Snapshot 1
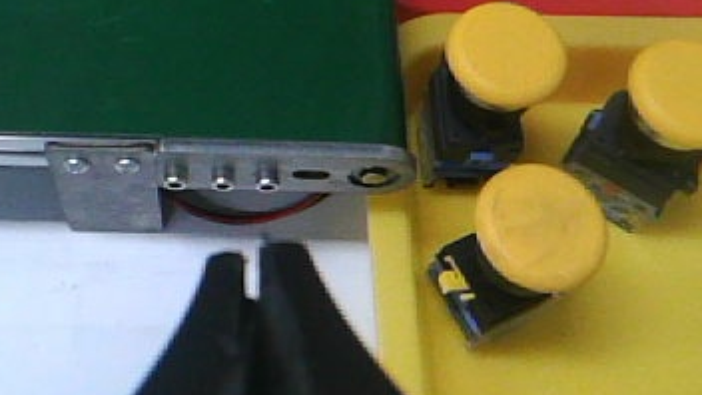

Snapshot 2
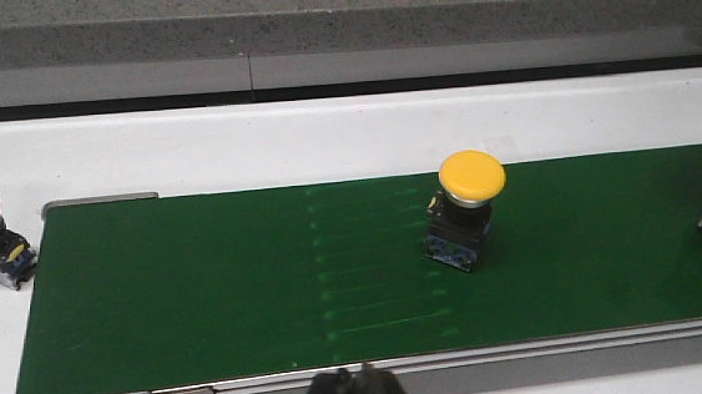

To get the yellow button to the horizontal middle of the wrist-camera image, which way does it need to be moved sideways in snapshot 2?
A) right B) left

B

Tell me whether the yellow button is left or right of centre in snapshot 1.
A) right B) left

A

